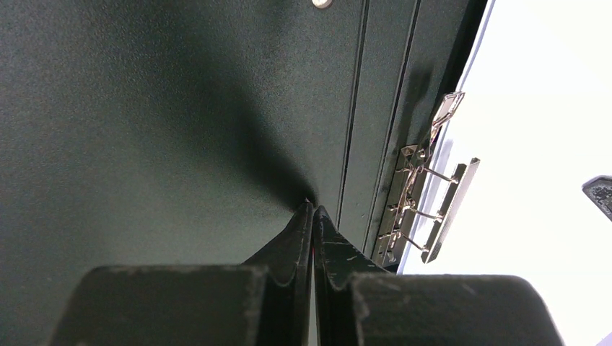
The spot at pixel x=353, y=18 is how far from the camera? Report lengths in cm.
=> The depth is 10.1 centimetres.
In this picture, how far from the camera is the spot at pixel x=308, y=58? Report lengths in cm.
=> I'd estimate 10.4 centimetres.
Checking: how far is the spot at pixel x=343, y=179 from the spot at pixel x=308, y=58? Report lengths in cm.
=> About 6.0 centimetres apart.
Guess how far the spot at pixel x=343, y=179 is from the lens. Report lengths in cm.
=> Roughly 14.6 centimetres.
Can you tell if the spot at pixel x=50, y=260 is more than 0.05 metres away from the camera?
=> yes
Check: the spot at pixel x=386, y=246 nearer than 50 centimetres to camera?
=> yes
